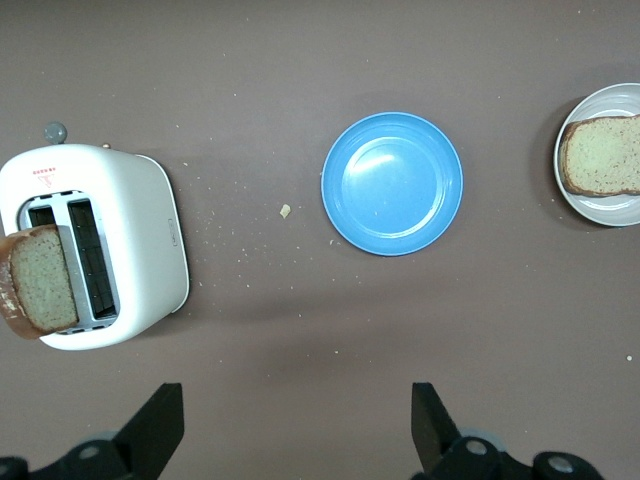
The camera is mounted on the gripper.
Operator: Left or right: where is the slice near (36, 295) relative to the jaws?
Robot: left
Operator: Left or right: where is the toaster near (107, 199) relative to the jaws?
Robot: left
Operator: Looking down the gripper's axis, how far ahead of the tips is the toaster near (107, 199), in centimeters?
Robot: 24.7 cm
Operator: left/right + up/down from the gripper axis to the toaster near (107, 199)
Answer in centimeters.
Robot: left: 21.6 cm, up: 8.8 cm
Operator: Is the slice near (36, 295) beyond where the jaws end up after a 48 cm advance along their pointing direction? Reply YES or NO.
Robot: NO
